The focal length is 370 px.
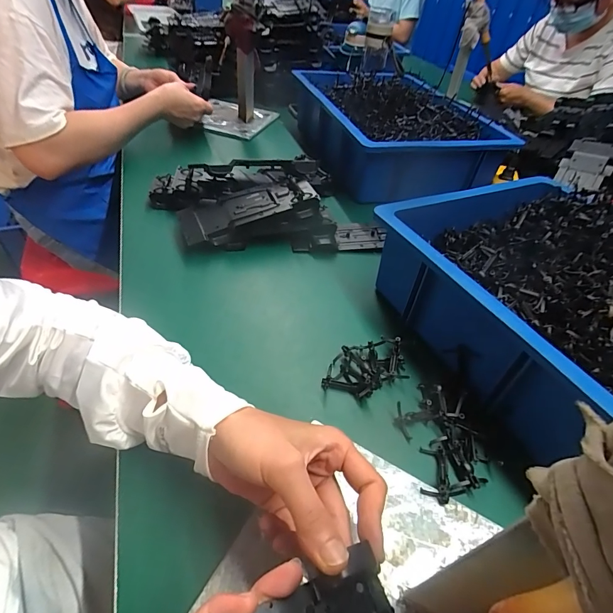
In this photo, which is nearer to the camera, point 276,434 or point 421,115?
point 276,434

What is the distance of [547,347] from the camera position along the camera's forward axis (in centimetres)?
29.1

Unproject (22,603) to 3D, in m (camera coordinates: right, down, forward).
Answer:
(-0.243, 0.255, 0.319)

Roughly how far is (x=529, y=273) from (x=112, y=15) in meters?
2.439

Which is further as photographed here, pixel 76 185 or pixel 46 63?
pixel 76 185

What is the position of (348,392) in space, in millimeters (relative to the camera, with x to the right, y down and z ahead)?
(43, 88, 378)

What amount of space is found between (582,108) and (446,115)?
0.335 meters

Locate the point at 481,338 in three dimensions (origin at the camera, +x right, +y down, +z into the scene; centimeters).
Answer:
(16.3, 3.0, 34.6)

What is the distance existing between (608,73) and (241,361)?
1.479m

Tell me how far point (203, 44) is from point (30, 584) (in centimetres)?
119.4

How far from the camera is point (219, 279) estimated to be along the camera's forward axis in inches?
19.38

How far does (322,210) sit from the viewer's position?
590mm

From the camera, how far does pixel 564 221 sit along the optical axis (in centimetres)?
44.1

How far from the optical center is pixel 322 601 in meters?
0.200

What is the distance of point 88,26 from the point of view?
2.764 feet

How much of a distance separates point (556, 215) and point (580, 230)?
42 mm

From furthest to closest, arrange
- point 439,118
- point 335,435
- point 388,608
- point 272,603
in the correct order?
point 439,118 > point 335,435 > point 388,608 > point 272,603

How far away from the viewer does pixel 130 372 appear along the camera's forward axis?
0.287 m

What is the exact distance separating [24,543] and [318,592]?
0.333m

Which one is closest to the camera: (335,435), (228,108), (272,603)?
(272,603)

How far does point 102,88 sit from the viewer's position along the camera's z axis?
72.0 centimetres

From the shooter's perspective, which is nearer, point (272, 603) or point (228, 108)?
point (272, 603)

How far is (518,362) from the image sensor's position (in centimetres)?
31.3
